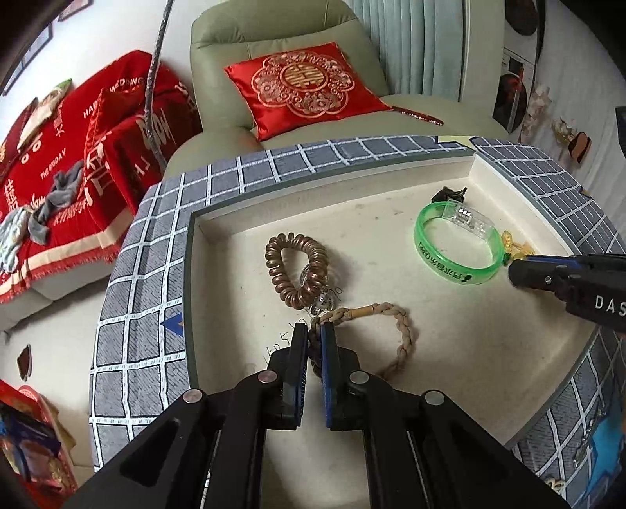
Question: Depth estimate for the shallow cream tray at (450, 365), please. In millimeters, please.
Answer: roughly 115 mm

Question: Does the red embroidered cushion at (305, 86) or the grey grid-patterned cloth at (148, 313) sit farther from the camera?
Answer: the red embroidered cushion

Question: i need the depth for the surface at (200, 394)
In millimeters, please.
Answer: roughly 64 mm

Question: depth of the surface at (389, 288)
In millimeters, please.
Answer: roughly 149 mm

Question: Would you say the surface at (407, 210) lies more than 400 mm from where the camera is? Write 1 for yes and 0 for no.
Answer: 0

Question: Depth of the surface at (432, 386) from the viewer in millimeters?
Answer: roughly 109 mm

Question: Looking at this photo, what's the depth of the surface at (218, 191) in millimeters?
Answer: roughly 245 mm

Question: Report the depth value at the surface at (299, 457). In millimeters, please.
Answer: roughly 94 mm

